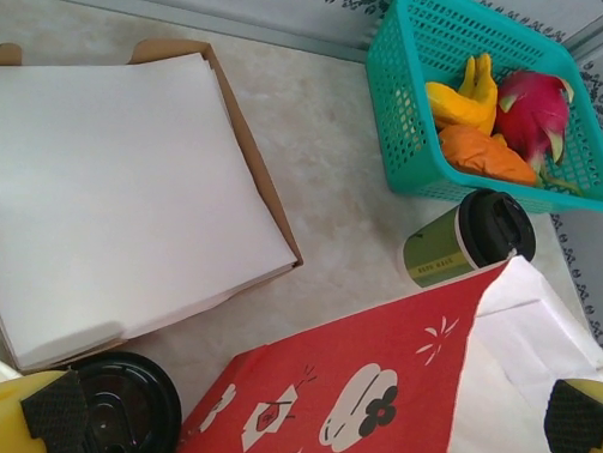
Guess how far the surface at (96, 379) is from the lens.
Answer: 29.1 centimeters
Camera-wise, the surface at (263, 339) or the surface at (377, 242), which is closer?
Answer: the surface at (263, 339)
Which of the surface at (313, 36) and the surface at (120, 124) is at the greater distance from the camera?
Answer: the surface at (313, 36)
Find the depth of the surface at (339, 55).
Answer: 58.3 centimeters
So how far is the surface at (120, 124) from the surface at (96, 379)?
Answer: 18.4 centimeters
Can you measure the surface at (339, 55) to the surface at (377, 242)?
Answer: 24.6 centimeters
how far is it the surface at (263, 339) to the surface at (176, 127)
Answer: 18.8 centimeters
